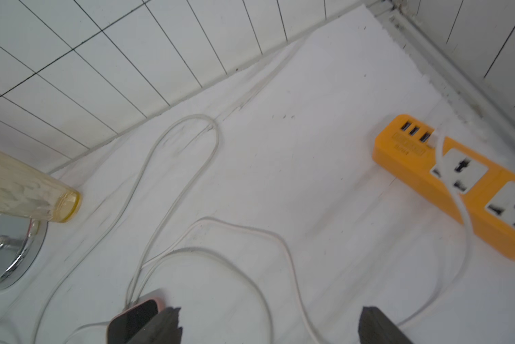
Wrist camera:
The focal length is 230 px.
Operator: What depth does the camera see the phone at?
Robot: 28.3cm
Operator: From the wrist camera, does the phone show up left or right of the gripper?
Robot: Left
Operator: which way in the cam pic up or down so the jaws face the phone
Robot: Down
